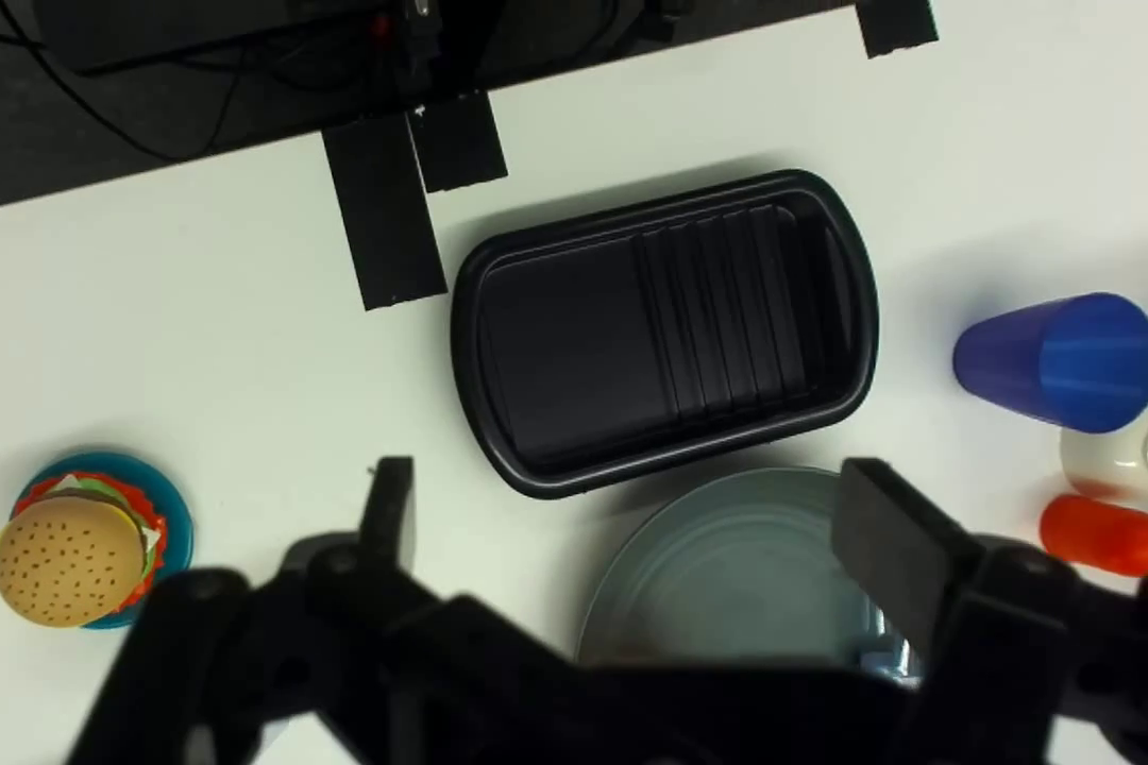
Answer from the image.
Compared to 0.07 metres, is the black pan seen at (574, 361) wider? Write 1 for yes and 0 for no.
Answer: 1
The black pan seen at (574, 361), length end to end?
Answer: 0.264 metres
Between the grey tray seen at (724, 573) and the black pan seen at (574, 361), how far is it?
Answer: 0.167 metres
